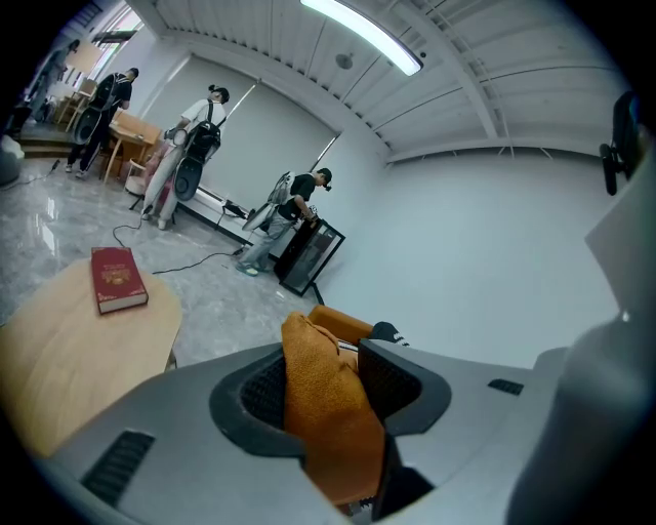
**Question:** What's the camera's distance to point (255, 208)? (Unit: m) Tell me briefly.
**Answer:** In this image, the depth of point (255, 208) is roughly 2.363 m.

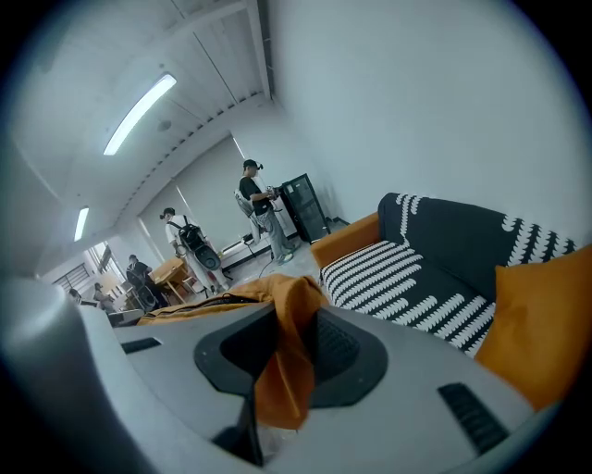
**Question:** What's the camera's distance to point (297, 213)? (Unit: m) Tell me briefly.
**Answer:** In this image, the depth of point (297, 213) is roughly 2.052 m.

